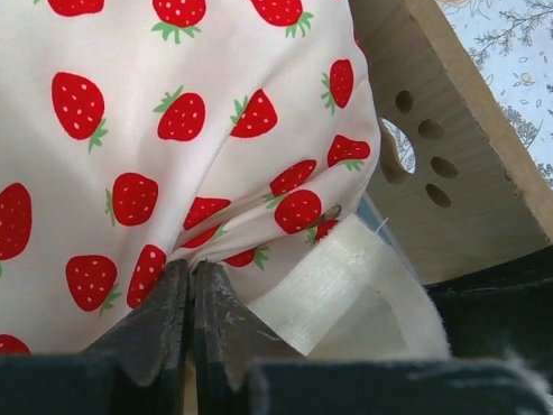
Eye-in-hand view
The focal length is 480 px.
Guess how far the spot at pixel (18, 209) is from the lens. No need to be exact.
11 cm
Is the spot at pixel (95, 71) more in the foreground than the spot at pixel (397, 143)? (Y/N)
Y
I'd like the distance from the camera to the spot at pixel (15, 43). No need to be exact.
10 cm
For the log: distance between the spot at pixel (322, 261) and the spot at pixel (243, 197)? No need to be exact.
3 cm
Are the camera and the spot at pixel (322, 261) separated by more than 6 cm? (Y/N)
Y
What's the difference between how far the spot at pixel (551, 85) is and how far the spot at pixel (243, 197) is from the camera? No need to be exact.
25 cm
